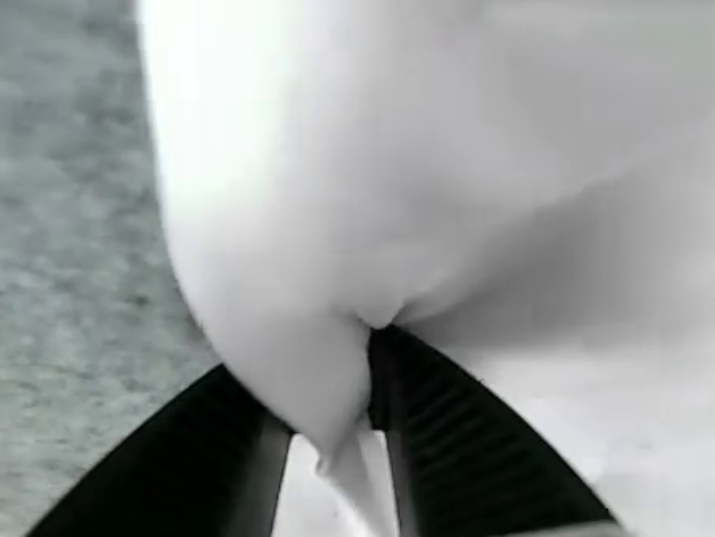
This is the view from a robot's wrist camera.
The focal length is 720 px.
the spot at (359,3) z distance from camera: 0.07 m
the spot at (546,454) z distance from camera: 0.09 m
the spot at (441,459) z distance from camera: 0.09 m
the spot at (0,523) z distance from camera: 0.18 m
